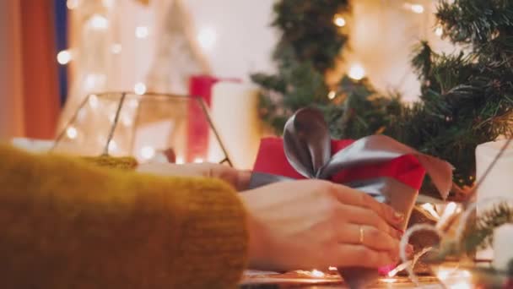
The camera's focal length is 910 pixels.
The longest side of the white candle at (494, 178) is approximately 12 cm.
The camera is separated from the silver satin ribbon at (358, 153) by 90 cm.
